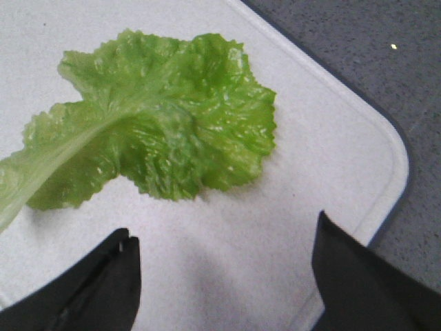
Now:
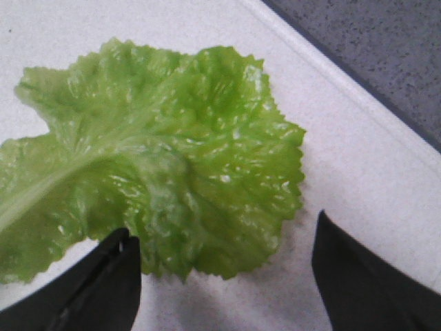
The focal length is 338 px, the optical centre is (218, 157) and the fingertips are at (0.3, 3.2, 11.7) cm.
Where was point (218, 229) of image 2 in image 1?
[216, 161]
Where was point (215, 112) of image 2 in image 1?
[208, 83]
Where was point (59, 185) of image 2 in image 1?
[97, 136]
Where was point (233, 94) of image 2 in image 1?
[221, 69]
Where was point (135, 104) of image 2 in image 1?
[148, 77]
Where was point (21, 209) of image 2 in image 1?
[71, 151]
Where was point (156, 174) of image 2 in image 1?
[170, 123]
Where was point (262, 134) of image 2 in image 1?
[244, 96]
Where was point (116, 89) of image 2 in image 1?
[132, 67]
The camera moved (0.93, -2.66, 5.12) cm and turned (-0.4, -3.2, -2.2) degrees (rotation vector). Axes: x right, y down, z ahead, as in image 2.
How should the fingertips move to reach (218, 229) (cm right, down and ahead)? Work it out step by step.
Same point in image 1: (216, 161)
Lens distortion: small
Without the rotation = (216, 161) rotated by (0.4, 3.2, 2.2) degrees = (235, 159)
Shift in y = 159 - 229 = -70 px
Pixels from centre = 159 - 157 = 2 px
Depth = (focal length * move down - pixels from centre * move ahead) / shift = (338 * (-2.66) - 2 * 5.12) / (-70) = (-899.08 - 10.24) / (-70) = -909.32 / (-70) = 13.0 cm
Right of the camera = (x - centre x) * depth / focal length = (218 - 218) * 13.0 / 338 = 0.0 cm
Down from the camera = (y - centre y) * depth / focal length = (229 - 157) * 13.0 / 338 = 2.8 cm
Offset = (right, down, depth) - fingertips = (0.0, 2.8, 13.0) - (0.3, 3.2, 11.7) = (-0.3, -0.4, 1.3) cm
Would the fingertips close on that exact spot? maybe
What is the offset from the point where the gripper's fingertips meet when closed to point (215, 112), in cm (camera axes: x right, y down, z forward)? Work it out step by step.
Same point in image 1: (208, 83)
Lens distortion: small
Without the rotation = (208, 83) rotated by (0.4, 3.2, 2.2) degrees = (230, 81)
Shift in y = 81 - 112 = -31 px
Pixels from centre = 81 - 157 = -76 px
Depth = (focal length * move down - pixels from centre * move ahead) / shift = (338 * (-2.66) - (-76) * 5.12) / (-31) = (-899.08 - (-389.12)) / (-31) = -509.96 / (-31) = 16.5 cm
Right of the camera = (x - centre x) * depth / focal length = (215 - 218) * 16.5 / 338 = -0.1 cm
Down from the camera = (y - centre y) * depth / focal length = (112 - 157) * 16.5 / 338 = -2.2 cm
Offset = (right, down, depth) - fingertips = (-0.1, -2.2, 16.5) - (0.3, 3.2, 11.7) = (-0.4, -5.4, 4.8) cm
Would the fingertips close on that exact spot? no
